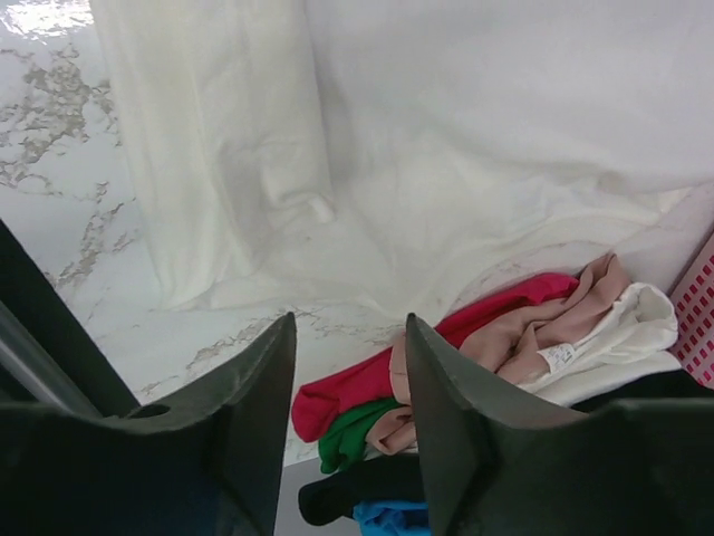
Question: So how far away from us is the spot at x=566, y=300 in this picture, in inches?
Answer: I'd estimate 12.2 in.

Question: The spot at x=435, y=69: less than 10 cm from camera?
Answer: No.

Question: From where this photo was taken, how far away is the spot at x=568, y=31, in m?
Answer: The depth is 0.205 m.

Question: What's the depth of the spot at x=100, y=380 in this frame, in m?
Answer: 0.279 m from the camera.

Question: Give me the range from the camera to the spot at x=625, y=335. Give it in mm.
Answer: 300 mm from the camera.

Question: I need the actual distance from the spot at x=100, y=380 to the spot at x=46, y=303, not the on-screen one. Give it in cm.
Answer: Roughly 7.3 cm in a straight line.

